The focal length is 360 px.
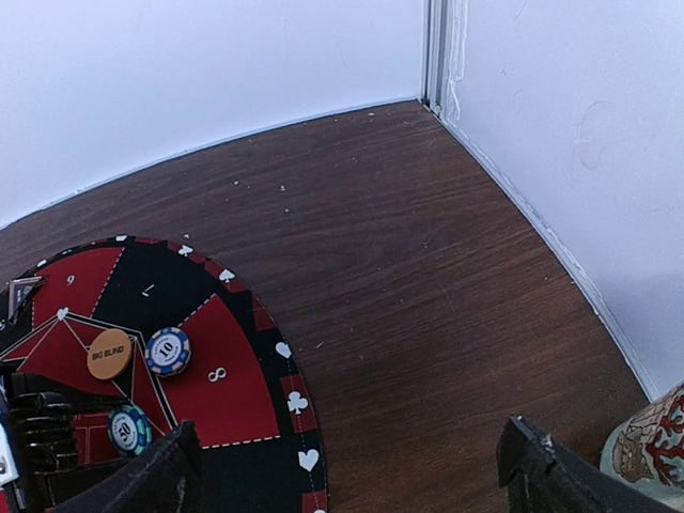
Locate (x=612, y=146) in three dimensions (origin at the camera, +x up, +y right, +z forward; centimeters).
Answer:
(9.5, 23.8, 25.5)

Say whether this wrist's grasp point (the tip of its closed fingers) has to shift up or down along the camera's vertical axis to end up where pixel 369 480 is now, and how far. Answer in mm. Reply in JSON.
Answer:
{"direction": "down", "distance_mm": 89}

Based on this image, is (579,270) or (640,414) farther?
(579,270)

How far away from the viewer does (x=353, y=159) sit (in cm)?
40.0

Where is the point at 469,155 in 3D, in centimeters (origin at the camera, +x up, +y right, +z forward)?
(11.4, 14.2, 39.5)

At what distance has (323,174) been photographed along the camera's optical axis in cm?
38.7

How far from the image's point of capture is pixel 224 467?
20.4cm

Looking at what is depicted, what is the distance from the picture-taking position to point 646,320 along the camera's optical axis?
257 millimetres

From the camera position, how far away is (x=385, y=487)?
0.19 meters

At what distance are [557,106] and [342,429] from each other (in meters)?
0.35

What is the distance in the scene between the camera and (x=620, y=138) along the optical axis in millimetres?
243

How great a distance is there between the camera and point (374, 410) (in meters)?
0.23

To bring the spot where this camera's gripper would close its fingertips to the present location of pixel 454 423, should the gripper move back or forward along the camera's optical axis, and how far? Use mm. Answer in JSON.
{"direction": "forward", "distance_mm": 125}

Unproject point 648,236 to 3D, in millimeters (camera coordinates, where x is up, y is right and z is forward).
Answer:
(15, 263, 241)

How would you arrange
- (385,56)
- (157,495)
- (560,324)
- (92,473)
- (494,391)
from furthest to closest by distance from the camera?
(385,56) → (560,324) → (494,391) → (92,473) → (157,495)

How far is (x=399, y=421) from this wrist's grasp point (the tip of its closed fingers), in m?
0.15

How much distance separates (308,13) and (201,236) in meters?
0.30

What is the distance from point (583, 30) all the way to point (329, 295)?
12.93 inches

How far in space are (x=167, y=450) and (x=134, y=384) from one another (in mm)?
218

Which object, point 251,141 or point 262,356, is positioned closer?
point 262,356

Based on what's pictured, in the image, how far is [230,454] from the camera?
0.687 ft

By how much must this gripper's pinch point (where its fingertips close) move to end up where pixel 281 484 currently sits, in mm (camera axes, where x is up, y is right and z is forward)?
(-93, -43, 105)

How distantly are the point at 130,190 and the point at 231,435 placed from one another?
1.119ft

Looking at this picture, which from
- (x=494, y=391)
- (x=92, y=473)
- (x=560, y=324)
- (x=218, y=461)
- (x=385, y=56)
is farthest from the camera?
(x=385, y=56)

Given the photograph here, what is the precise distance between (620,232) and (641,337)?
0.10 m

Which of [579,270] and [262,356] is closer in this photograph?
[262,356]

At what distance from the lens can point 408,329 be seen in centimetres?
26.5
